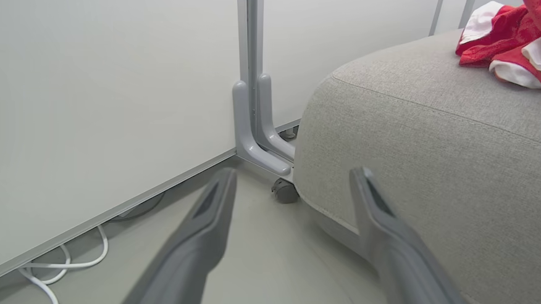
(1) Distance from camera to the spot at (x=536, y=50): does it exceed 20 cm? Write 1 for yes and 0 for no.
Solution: 1
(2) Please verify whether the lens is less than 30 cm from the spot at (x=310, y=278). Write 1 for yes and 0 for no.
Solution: 0
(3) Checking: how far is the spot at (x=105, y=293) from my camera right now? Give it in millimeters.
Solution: I'd say 513 mm.
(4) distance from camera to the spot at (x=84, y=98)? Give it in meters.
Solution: It's 0.471 m away.
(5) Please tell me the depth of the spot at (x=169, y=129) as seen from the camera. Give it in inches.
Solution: About 23.6 in.
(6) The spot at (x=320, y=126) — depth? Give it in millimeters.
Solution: 451 mm from the camera.
